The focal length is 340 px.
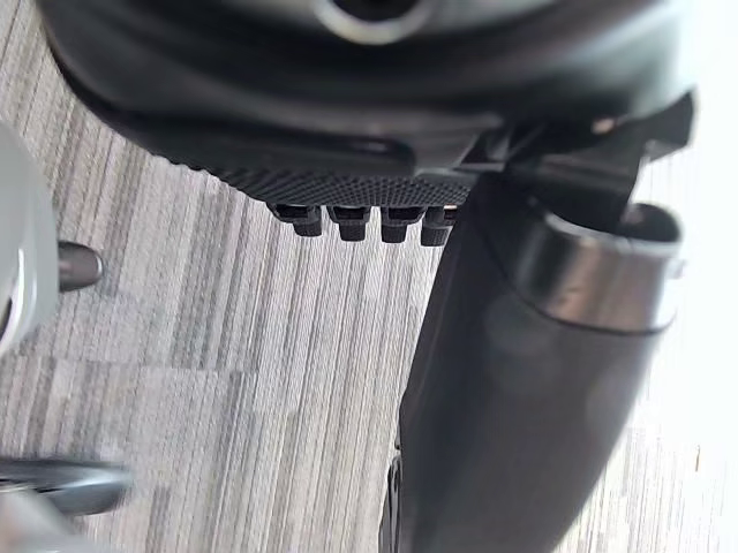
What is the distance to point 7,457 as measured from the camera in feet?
1.405

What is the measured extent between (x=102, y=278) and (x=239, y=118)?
1.871 feet

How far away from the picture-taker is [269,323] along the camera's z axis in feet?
1.874

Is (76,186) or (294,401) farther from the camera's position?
(294,401)

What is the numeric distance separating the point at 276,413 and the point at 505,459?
1.942 ft

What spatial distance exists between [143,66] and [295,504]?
0.698 metres

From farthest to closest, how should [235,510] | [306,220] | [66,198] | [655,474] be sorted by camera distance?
[655,474], [235,510], [66,198], [306,220]

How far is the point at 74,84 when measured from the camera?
0.141 feet

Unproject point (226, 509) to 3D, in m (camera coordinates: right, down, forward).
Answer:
(-0.252, 0.345, 0.552)

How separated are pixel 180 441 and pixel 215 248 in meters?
0.298

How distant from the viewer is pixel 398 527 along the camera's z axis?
0.072m

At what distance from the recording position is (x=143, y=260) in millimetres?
495

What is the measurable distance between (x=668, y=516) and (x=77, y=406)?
1.646m

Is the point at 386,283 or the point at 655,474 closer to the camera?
the point at 386,283

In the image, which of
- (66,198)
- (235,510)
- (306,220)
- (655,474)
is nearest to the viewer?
(306,220)

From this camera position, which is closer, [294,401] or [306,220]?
[306,220]

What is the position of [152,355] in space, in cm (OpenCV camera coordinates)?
(-33.6, 8.8, 50.1)

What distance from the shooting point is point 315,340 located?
0.607 metres

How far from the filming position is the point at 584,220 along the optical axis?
0.042 metres

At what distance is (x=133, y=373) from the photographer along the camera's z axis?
0.491 metres

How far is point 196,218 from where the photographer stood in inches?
20.50

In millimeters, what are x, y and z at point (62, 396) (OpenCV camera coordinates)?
(-430, 137, 457)

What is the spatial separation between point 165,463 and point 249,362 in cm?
18.3
